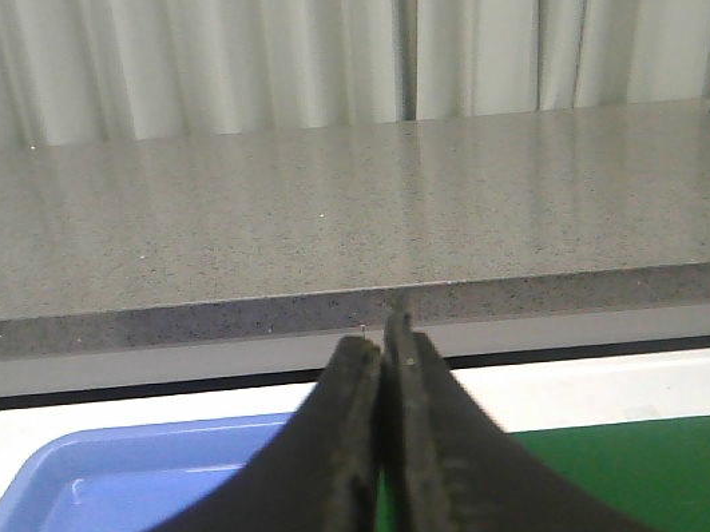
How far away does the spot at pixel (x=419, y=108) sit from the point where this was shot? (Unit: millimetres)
Approximately 1160 mm.
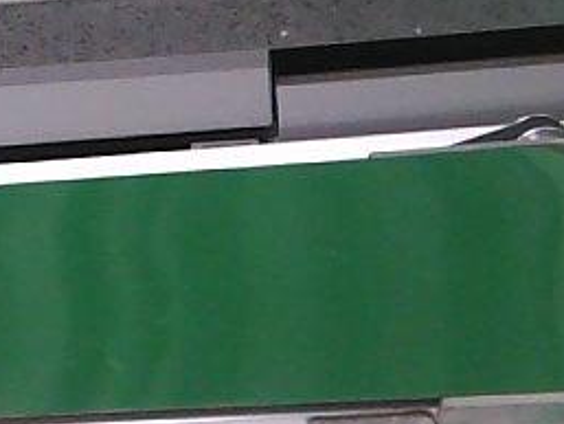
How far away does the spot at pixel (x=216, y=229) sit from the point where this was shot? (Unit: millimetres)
Approximately 383 mm.
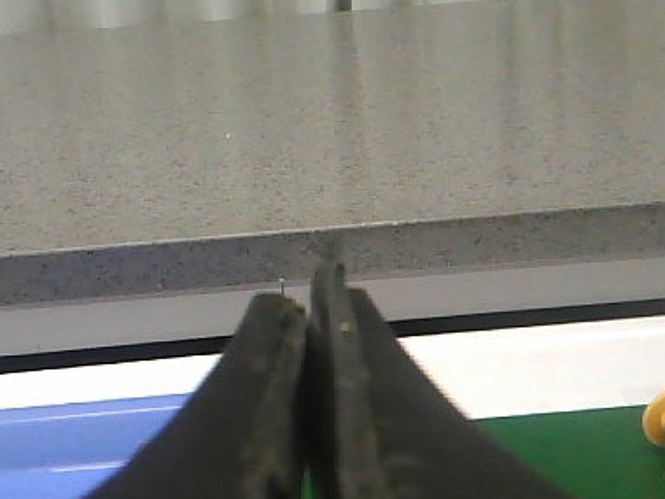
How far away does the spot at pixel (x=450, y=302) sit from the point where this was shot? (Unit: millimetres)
Approximately 637 mm.
